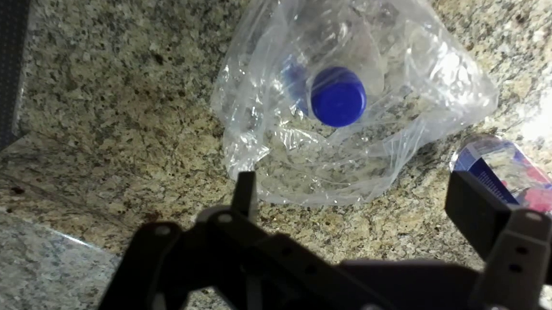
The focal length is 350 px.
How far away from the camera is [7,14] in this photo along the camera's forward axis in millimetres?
359

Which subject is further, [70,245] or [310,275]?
[70,245]

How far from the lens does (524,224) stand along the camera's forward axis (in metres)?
0.111

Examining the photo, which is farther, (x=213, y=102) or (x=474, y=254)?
(x=474, y=254)

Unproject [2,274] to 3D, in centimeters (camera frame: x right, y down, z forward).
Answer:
(-28.9, 12.6, 38.6)

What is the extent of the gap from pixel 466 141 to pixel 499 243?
0.325 m

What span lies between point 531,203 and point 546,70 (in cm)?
14.9

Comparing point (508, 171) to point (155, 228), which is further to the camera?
point (508, 171)

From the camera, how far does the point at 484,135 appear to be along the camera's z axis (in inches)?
15.03

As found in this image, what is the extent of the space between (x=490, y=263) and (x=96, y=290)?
406 millimetres

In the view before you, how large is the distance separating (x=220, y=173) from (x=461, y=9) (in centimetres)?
31.2

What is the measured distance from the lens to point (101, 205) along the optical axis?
1.279 ft

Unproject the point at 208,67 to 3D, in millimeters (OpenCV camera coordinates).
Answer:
(-70, -91, 370)

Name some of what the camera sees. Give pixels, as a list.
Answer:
- blue cap [338,96]

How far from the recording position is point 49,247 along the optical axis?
14.13 inches

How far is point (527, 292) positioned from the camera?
0.076 metres

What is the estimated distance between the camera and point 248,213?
5.06 inches

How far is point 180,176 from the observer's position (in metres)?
0.446
